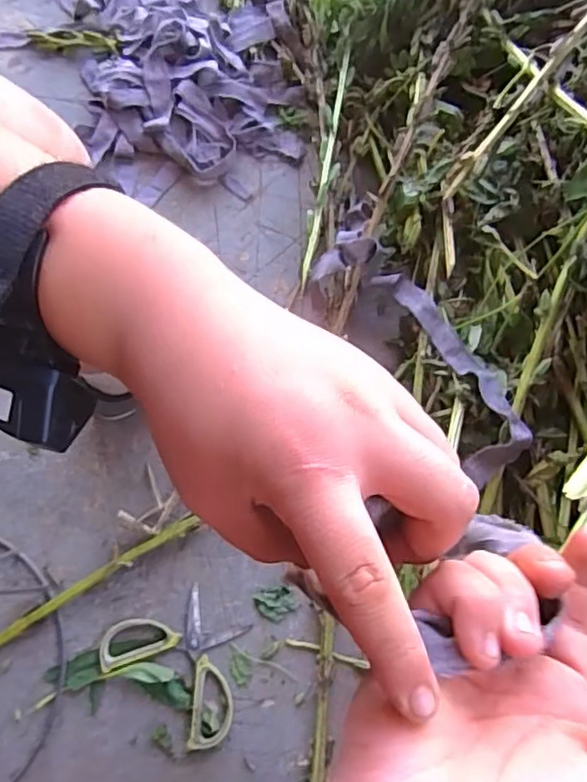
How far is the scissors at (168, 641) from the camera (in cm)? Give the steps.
Edge pixels: (106, 630), (227, 735)
Actual size across the view ~ 19.1 cm
Size in pixels = sqrt((227 - 106)**2 + (735 - 630)**2) = 160 px
Focal length ~ 600 px
Depth = focal length * actual size / size in pixels = 600 * 19.1 / 160 = 71.6 cm
